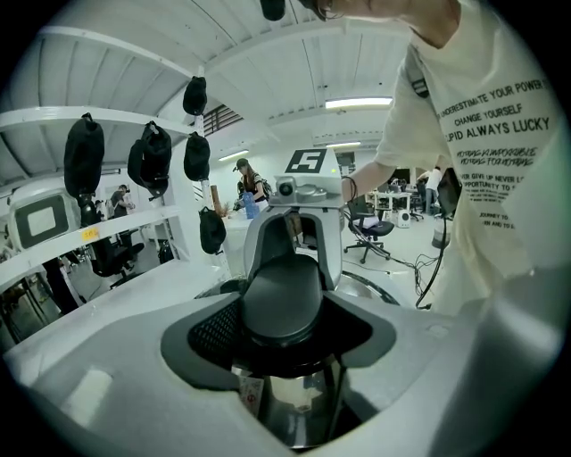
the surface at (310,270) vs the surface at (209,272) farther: the surface at (209,272)
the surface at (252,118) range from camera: 2.28 m
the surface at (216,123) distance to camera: 3.26 m
